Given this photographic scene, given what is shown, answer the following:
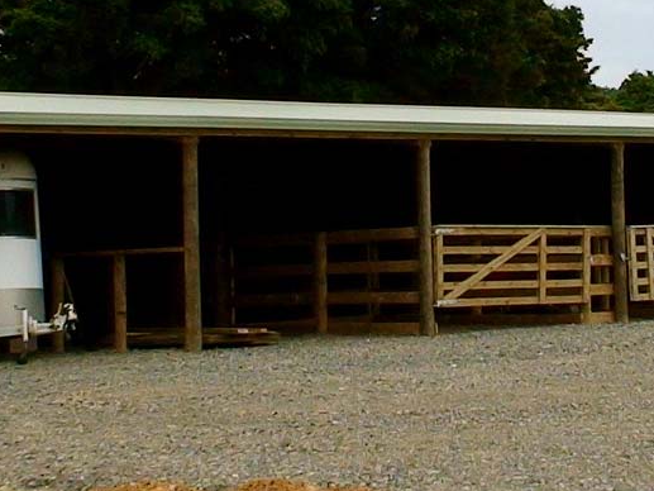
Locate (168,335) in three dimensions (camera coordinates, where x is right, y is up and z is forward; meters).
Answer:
(-1.99, -1.14, 21.43)

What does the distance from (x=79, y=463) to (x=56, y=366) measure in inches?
309

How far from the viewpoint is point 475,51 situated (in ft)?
135

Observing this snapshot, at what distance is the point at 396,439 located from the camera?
12.3 metres

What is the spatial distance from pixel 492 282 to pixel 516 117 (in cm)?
477

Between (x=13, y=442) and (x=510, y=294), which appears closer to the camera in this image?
(x=13, y=442)

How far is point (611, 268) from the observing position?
964 inches

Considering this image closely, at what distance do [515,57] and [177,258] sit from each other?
1892cm

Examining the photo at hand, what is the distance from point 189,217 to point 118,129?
1713 mm

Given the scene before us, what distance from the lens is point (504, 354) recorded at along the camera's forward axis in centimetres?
1899

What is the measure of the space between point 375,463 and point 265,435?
1.73 metres

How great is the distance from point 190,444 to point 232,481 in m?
1.80

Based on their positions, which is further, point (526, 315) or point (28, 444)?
point (526, 315)

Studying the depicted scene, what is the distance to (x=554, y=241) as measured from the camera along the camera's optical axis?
1017 inches

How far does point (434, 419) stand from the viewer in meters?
13.6

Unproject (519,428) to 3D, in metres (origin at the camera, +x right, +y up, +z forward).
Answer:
(1.45, -1.38, 12.98)

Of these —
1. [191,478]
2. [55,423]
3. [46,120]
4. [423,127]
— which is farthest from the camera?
[423,127]

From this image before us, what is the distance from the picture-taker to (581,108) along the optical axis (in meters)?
50.2

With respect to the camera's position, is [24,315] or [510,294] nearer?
[24,315]

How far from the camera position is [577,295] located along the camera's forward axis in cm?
2407

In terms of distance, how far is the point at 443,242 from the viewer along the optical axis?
75.6 feet

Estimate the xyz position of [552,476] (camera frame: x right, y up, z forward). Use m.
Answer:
(1.36, -1.40, 10.44)

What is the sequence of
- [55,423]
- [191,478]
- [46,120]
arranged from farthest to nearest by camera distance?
[46,120], [55,423], [191,478]
